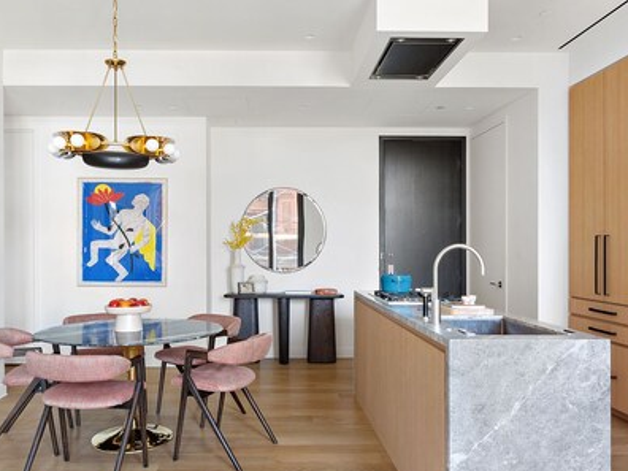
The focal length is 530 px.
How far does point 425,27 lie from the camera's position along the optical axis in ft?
11.6

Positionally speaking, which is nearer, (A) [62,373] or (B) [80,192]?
(A) [62,373]

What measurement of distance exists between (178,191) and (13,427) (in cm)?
280

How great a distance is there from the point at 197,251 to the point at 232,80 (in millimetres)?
1912

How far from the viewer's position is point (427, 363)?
2.45 m

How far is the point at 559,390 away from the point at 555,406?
0.21ft

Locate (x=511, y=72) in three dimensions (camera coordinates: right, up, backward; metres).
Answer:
(1.67, 1.39, -4.75)

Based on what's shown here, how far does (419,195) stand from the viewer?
6.44 metres

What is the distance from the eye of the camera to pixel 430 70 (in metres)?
4.23

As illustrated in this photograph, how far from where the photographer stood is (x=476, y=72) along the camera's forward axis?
15.6 feet

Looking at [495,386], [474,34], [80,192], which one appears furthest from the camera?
[80,192]

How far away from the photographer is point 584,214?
4.47m

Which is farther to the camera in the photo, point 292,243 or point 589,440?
point 292,243

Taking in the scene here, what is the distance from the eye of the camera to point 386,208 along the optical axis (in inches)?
252

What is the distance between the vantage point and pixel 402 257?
252 inches

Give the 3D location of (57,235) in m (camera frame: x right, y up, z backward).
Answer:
(-2.74, 0.00, -5.51)

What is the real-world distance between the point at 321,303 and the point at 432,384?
142 inches

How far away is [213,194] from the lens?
20.4ft

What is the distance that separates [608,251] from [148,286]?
13.9 feet

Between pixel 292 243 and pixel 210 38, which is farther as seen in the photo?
pixel 292 243

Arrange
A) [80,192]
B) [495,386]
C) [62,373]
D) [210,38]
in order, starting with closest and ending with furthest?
[495,386] → [62,373] → [210,38] → [80,192]

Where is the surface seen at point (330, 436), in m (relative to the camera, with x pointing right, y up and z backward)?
(0.11, -1.37, -3.61)

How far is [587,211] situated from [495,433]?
2.85 metres
